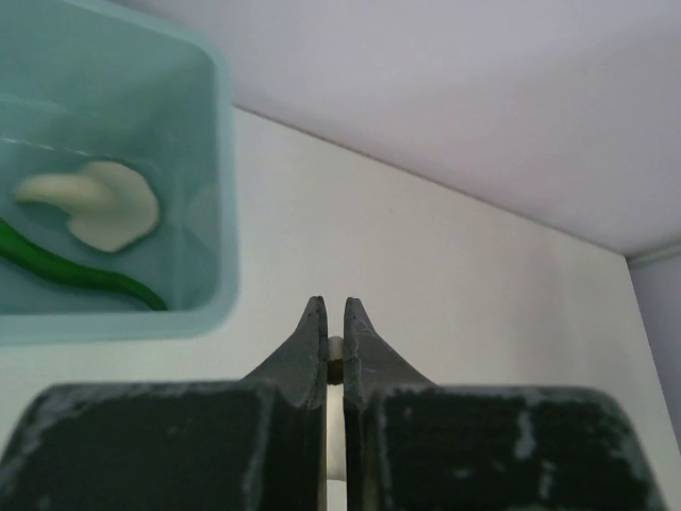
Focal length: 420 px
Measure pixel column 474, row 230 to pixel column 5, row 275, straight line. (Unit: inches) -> ~21.2 in
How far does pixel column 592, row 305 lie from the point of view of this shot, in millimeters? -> ~701 mm
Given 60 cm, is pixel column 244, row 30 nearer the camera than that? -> Yes
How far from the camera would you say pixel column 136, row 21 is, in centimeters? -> ~27.0 cm
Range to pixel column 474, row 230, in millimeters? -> ~607 mm
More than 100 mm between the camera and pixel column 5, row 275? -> Yes
